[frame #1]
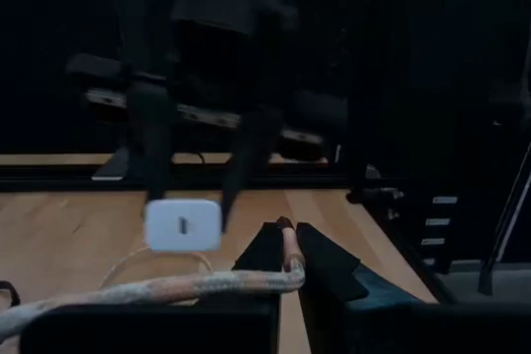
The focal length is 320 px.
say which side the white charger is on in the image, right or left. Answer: Left.
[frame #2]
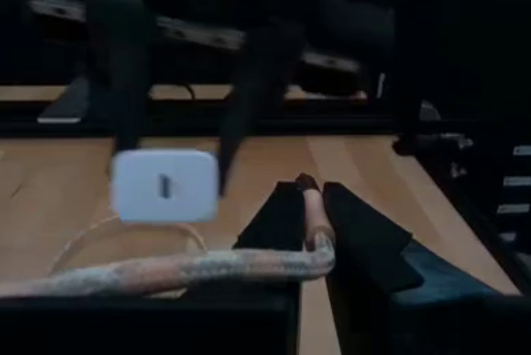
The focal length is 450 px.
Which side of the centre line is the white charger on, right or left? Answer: Left.
